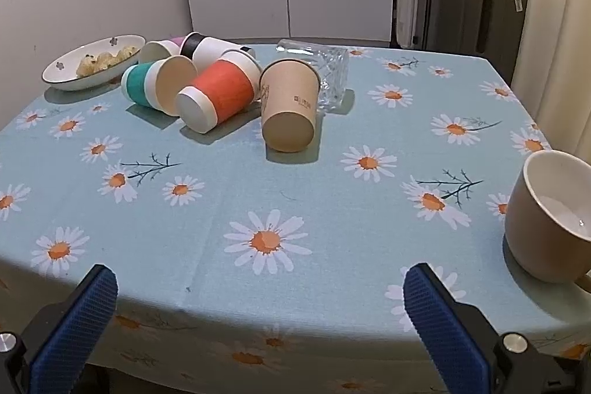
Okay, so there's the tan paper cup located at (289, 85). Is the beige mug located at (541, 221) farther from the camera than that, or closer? closer
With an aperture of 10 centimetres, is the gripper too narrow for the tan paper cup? No.
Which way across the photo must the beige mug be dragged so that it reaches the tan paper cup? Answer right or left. left
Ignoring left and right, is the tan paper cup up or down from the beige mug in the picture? up
